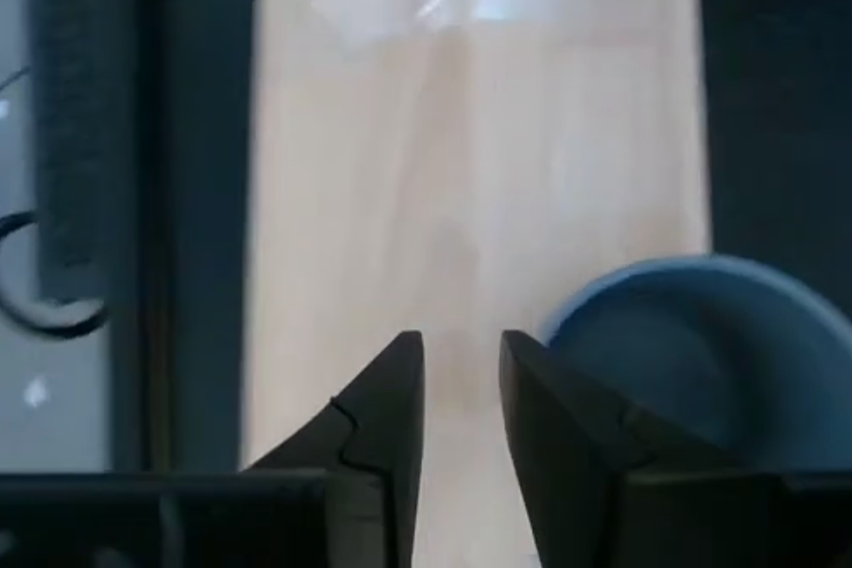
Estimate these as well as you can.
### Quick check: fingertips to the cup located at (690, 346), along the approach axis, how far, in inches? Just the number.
3.8

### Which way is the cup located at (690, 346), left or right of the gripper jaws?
right

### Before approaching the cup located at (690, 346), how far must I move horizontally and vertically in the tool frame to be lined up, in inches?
right: 3.9 / down: 1.9

